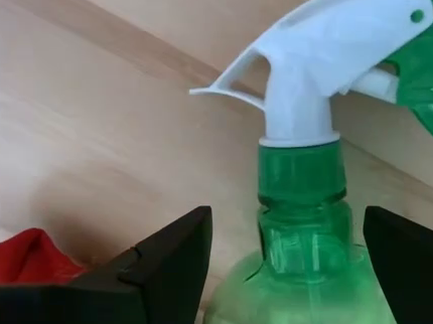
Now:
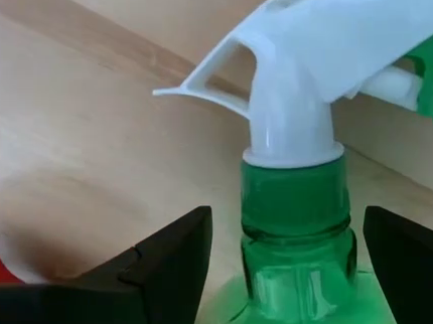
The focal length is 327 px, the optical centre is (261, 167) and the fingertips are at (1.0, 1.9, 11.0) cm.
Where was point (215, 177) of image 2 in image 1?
[238, 166]
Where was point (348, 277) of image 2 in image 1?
[343, 241]
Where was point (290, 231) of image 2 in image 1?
[295, 197]
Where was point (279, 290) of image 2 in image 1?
[288, 250]
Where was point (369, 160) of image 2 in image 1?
[364, 153]
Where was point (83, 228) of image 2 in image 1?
[117, 214]
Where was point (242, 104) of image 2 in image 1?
[259, 100]
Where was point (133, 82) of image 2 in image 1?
[171, 87]
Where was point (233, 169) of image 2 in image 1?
[251, 155]
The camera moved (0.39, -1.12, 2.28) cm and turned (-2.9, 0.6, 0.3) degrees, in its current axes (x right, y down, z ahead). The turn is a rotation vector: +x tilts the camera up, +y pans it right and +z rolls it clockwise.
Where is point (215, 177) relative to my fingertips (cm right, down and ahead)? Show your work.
Same point in image 1: (238, 166)
Lens distortion: small
Corrected for the turn = (238, 166) rotated by (2.9, -0.6, -0.3) degrees = (234, 150)
Parallax in y = 150 - 177 = -27 px
Pixels from centre = 150 - 167 = -17 px
Depth = (focal length * move down - pixels from centre * move ahead) / parallax = (327 * (-1.12) - (-17) * 2.28) / (-27) = (-366.24 - (-38.76)) / (-27) = -327.48 / (-27) = 12.1 cm
Right of the camera = (x - centre x) * depth / focal length = (215 - 261) * 12.1 / 327 = -1.7 cm
Down from the camera = (y - centre y) * depth / focal length = (177 - 167) * 12.1 / 327 = 0.4 cm
Offset = (right, down, depth) - fingertips = (-1.7, 0.4, 12.1) - (1.0, 1.9, 11.0) = (-2.7, -1.5, 1.1) cm
Between the fingers? no
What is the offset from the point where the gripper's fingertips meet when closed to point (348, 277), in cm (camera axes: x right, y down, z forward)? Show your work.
Same point in image 1: (343, 241)
Lens distortion: small
Corrected for the turn = (343, 241) rotated by (2.9, -0.6, -0.3) degrees = (339, 223)
Parallax in y = 223 - 277 = -54 px
Pixels from centre = 223 - 167 = 56 px
Depth = (focal length * move down - pixels from centre * move ahead) / parallax = (327 * (-1.12) - 56 * 2.28) / (-54) = (-366.24 - 127.68) / (-54) = -493.92 / (-54) = 9.1 cm
Right of the camera = (x - centre x) * depth / focal length = (348 - 261) * 9.1 / 327 = 2.4 cm
Down from the camera = (y - centre y) * depth / focal length = (277 - 167) * 9.1 / 327 = 3.1 cm
Offset = (right, down, depth) - fingertips = (2.4, 3.1, 9.1) - (1.0, 1.9, 11.0) = (1.4, 1.2, -1.9) cm
Between the fingers? yes
